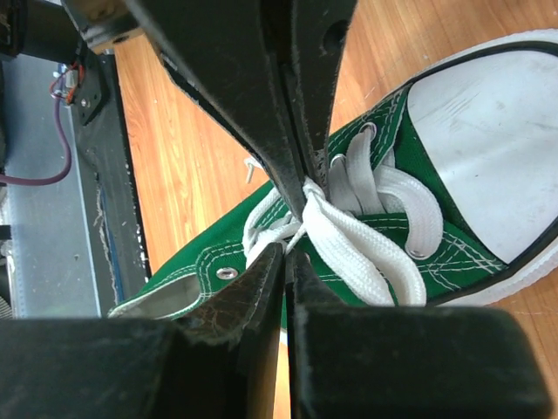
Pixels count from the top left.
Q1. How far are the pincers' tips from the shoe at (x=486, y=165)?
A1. 79 mm

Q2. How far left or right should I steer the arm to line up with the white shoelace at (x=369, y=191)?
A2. Right 32 mm

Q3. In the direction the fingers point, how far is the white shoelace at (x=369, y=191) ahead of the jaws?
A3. 13 mm

